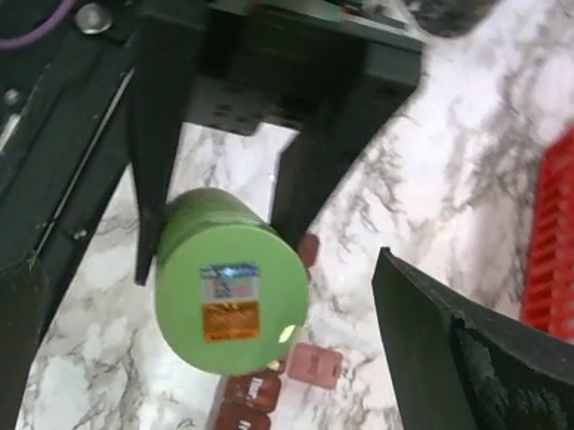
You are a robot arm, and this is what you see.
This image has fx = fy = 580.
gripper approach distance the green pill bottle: 1.4 centimetres
